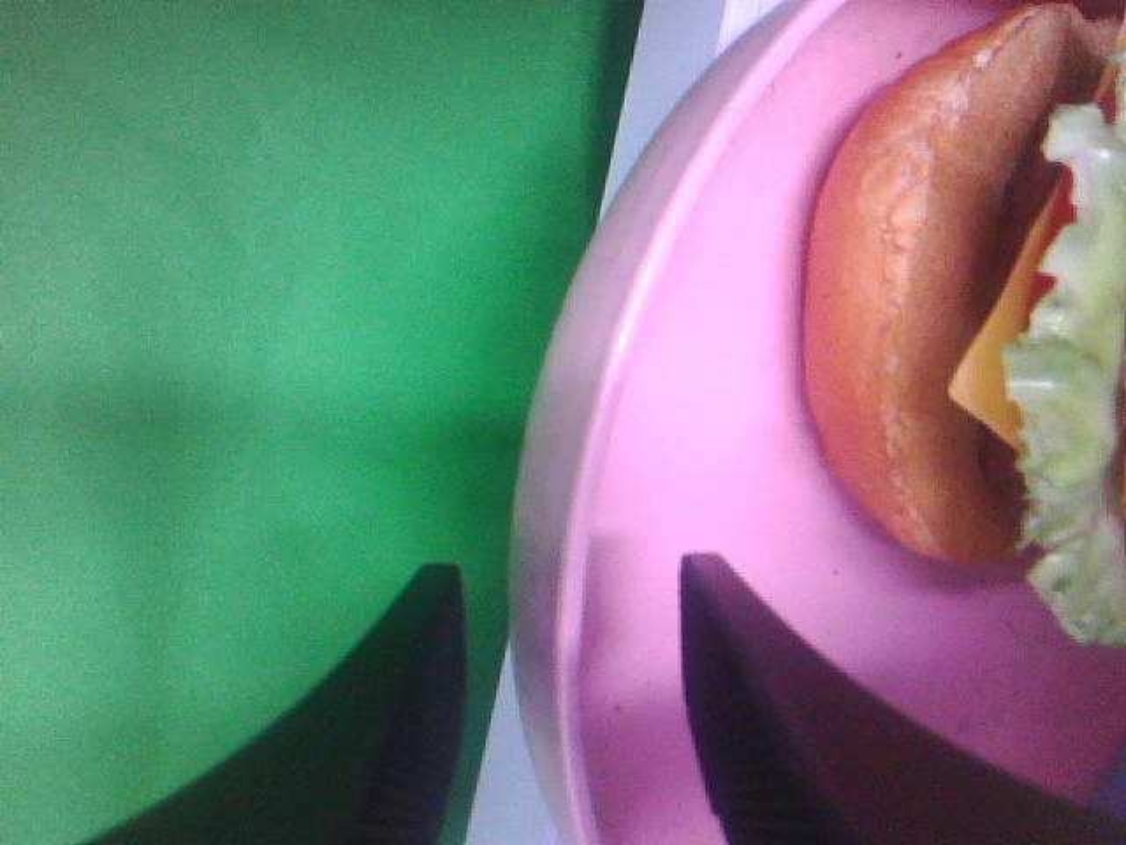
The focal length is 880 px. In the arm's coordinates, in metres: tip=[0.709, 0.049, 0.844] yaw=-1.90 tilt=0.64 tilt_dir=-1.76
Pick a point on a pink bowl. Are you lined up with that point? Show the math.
Pink bowl: at (676, 404)
Spot straight below the gripper: (327, 454)
Error right in the picture ≈ 0.039 m
Error up in the picture ≈ 0.020 m
Picture right, in the arm's axes = (cos(yaw), sin(yaw)) = (cos(-1.90), sin(-1.90)) = (-0.323, -0.946)
Picture up, in the arm's axes = (-sin(yaw), cos(yaw)) = (0.946, -0.323)
Move = error right × picture right + error up × picture up = 0.039 × (-0.323, -0.946) + 0.020 × (0.946, -0.323) = (0.006, -0.043) m
Target = tip + move = (0.709, 0.049) + (0.006, -0.043) = (0.715, 0.006) m
Length of the move = √(0.006² + (-0.043)²) = 0.043 m
Lined up (within 0.02 m)? 0.043 ≥ 0.02, so no
